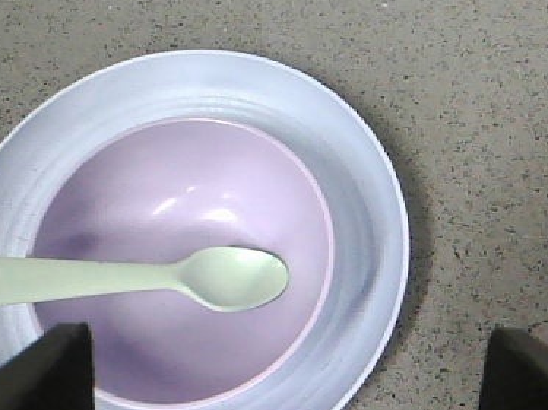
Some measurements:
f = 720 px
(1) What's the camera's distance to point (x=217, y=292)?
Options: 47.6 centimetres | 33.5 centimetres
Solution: 33.5 centimetres
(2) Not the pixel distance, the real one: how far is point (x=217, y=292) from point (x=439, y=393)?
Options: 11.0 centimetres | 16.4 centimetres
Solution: 11.0 centimetres
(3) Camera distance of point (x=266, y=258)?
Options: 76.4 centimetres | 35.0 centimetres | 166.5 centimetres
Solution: 35.0 centimetres
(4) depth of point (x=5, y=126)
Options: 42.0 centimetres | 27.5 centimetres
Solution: 42.0 centimetres
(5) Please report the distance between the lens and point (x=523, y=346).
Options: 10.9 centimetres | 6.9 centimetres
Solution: 10.9 centimetres
